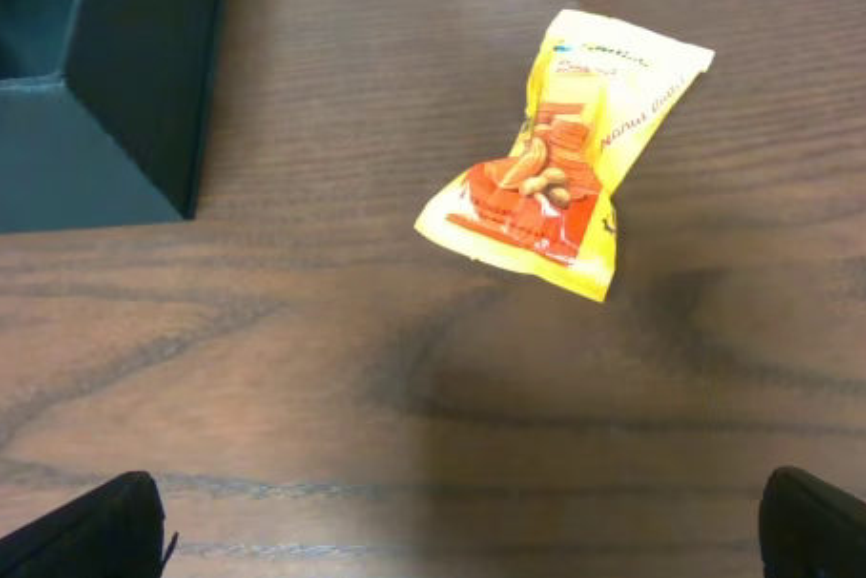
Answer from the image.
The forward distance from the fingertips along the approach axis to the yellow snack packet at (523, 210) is 4.6 inches.
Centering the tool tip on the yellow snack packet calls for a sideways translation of 0.9 inches right.
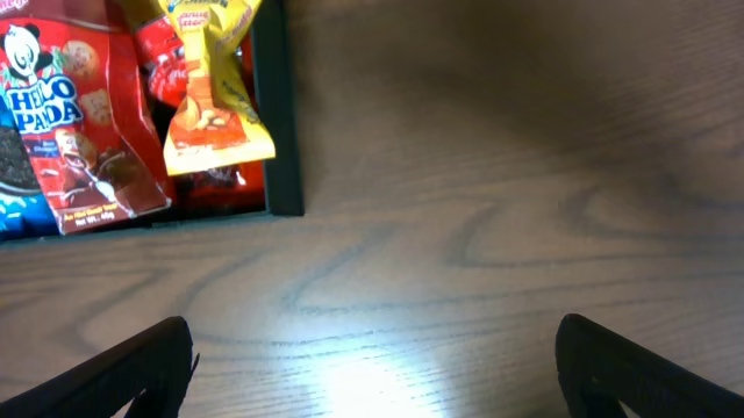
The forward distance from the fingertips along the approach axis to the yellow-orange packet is 5.4 inches.
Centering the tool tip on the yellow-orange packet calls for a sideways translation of 3.4 inches left.
